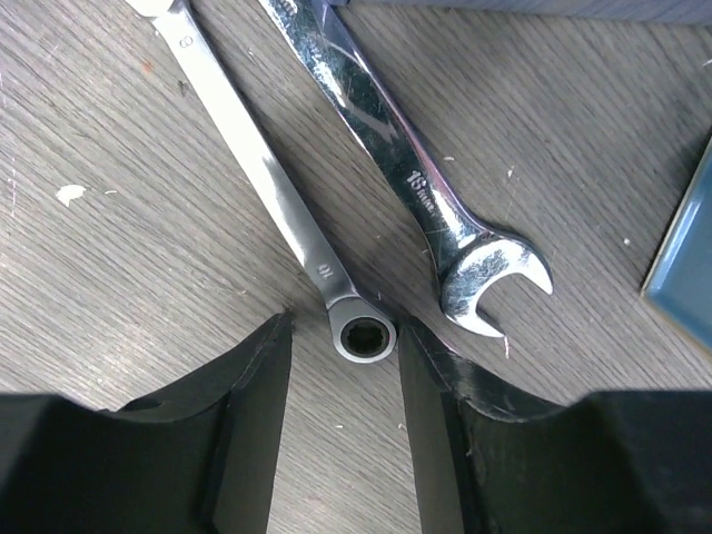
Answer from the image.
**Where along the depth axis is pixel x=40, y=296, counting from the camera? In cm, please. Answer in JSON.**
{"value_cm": 14.9}

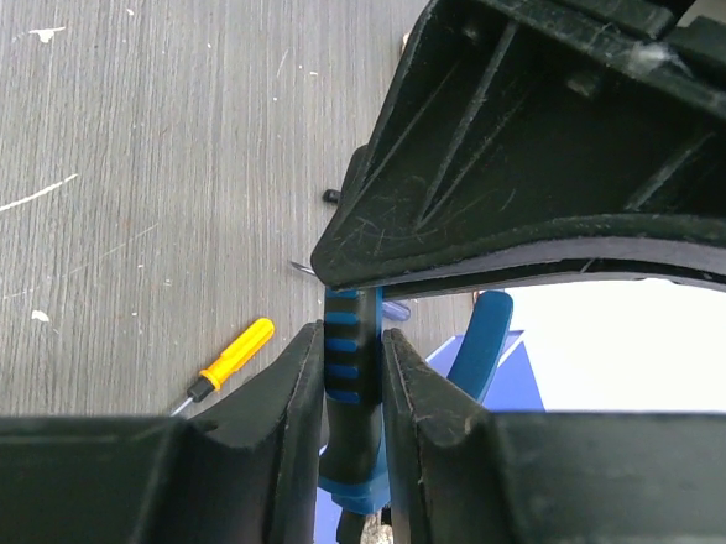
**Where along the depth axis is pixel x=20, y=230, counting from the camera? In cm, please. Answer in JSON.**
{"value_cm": 29.8}

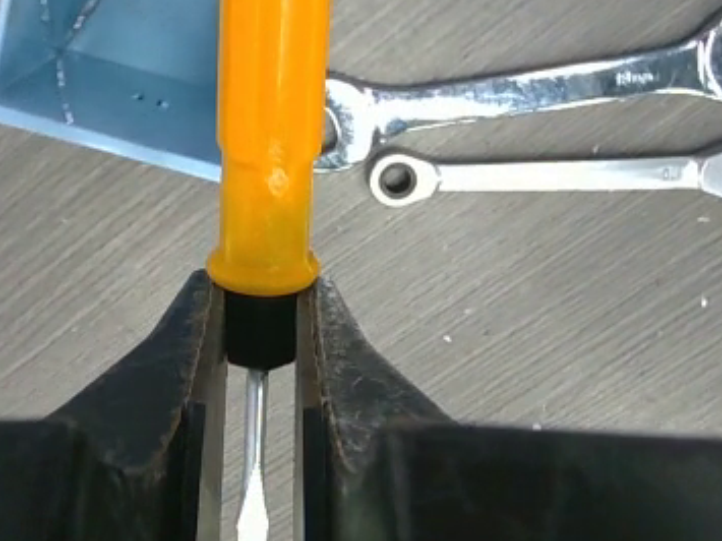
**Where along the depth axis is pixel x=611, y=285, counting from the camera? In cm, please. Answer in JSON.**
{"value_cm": 30.5}

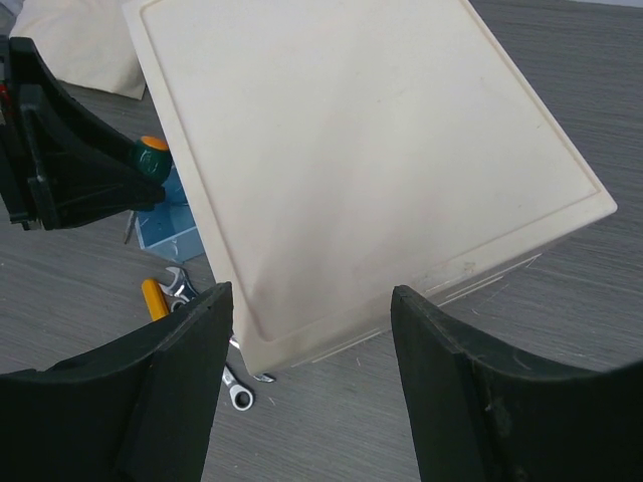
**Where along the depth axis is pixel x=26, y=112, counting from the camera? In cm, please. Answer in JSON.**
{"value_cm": 21.3}

